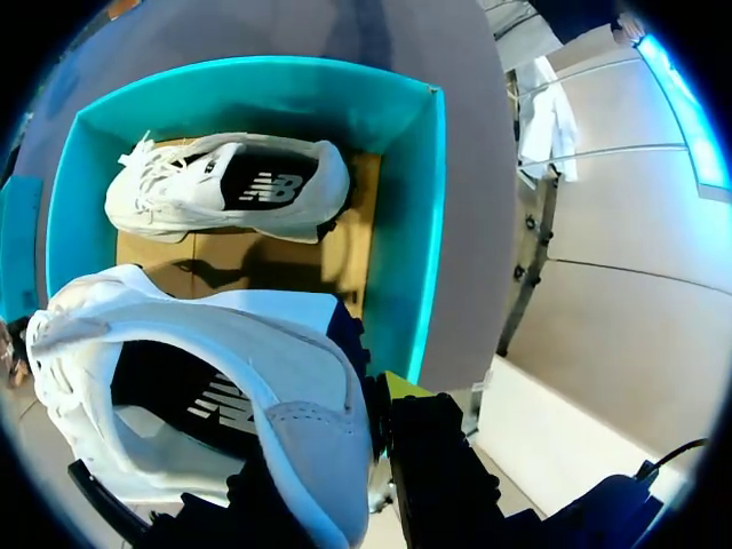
So is the spot at pixel (x=546, y=252) further from the camera than 78 centimeters, would you say?
yes
Judging from the image, how far is the spot at pixel (x=546, y=252) from the spot at pixel (x=480, y=421) in cm?
119.3 centimeters
What's the additional depth of the spot at pixel (x=472, y=277) compared with the spot at pixel (x=336, y=240) in cm?
5.7 centimeters
